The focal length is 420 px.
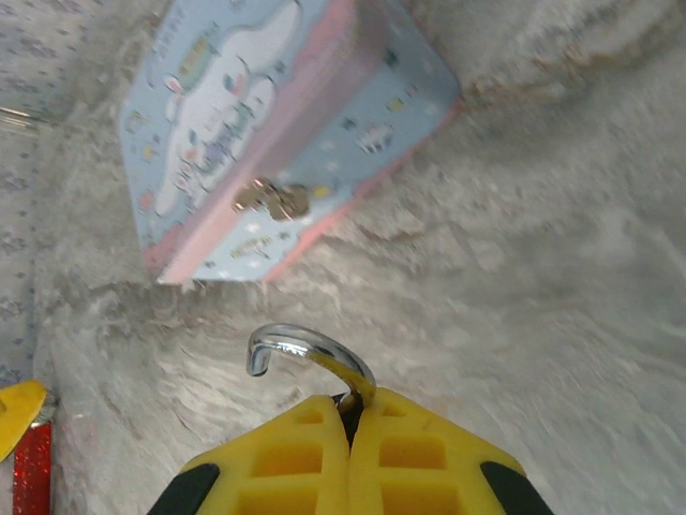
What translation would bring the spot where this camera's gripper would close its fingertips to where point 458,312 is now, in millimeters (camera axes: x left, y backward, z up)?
(-49, -89, 12)

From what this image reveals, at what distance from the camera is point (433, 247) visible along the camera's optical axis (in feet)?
0.63

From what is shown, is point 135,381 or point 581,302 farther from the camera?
point 135,381

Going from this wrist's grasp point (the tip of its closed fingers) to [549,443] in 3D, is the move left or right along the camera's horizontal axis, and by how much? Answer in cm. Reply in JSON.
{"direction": "right", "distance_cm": 7.5}

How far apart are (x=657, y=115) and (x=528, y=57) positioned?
0.05 m

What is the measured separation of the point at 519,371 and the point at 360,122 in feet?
0.39

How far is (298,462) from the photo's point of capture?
73 millimetres

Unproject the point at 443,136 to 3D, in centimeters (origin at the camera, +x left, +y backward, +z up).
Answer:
(-4.6, -19.3, 5.6)

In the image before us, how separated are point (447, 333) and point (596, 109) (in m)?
0.10

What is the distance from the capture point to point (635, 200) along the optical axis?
14.1 centimetres

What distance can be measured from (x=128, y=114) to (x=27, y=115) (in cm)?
72.5

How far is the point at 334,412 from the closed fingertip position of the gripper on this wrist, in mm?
14

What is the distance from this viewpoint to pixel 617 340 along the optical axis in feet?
0.47

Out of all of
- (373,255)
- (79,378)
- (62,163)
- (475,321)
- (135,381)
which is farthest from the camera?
(62,163)

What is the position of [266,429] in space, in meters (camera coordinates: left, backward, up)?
(0.014, -0.075, -0.031)

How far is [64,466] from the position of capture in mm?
533

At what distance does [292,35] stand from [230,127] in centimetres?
4.6

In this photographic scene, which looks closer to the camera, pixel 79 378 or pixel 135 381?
pixel 135 381

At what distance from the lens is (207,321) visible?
0.32 meters

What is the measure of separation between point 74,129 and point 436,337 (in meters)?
0.64

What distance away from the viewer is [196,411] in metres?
0.32

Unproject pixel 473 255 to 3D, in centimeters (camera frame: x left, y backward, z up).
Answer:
(-5.5, -17.9, 0.1)

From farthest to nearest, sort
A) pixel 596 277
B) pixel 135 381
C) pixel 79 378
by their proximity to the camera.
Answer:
pixel 79 378, pixel 135 381, pixel 596 277

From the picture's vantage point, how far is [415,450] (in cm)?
7.2

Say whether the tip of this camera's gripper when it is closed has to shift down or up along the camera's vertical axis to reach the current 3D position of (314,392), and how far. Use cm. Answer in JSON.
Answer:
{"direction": "down", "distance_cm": 4.1}

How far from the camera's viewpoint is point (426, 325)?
0.19 metres
